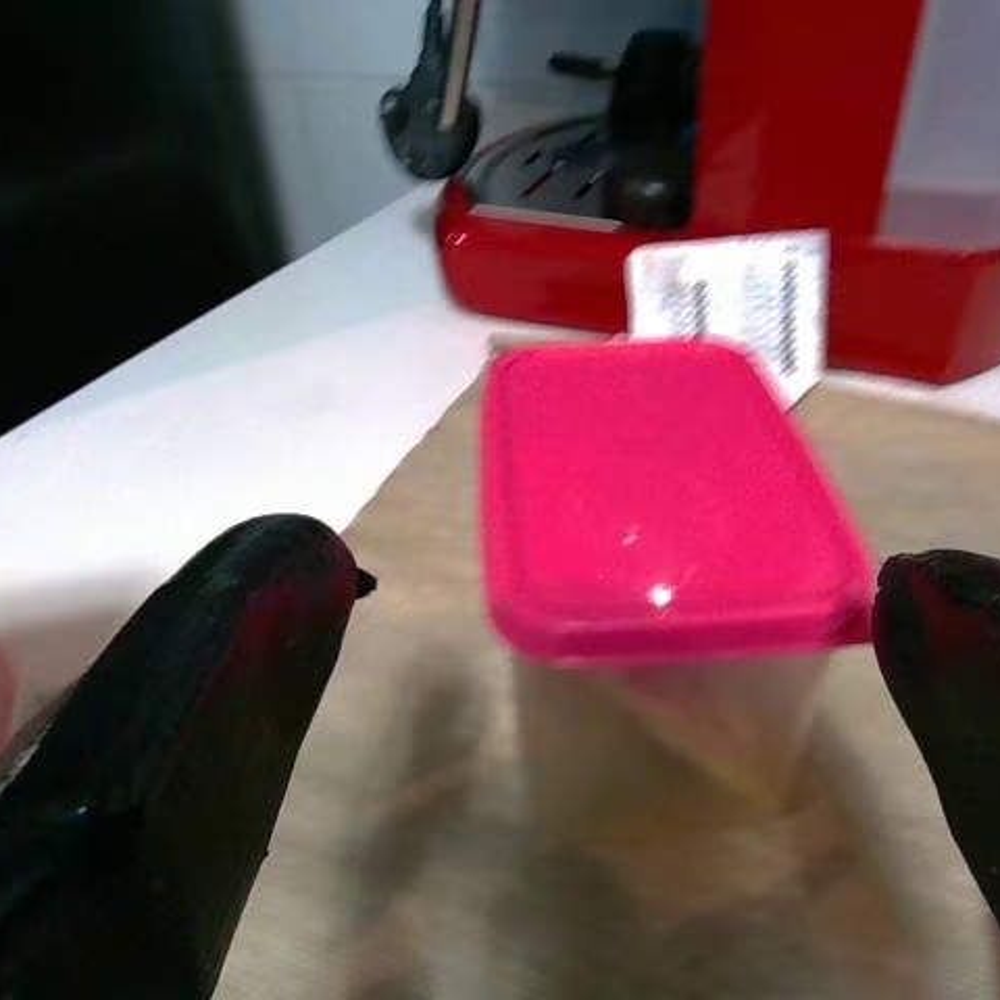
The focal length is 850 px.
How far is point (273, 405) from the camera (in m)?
0.286
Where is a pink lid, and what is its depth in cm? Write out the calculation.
Pixel: (663, 521)
Endpoints: (483, 512), (830, 489)
Size in pixels = sqrt((830 - 483)^2 + (512 - 489)^2) = 348 px
Actual size ≈ 5.7 cm
Distance from the camera = focal length * actual size / size in pixels = 850 * 5.7 / 348 = 13.9 cm
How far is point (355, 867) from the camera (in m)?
0.149
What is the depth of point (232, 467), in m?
0.256
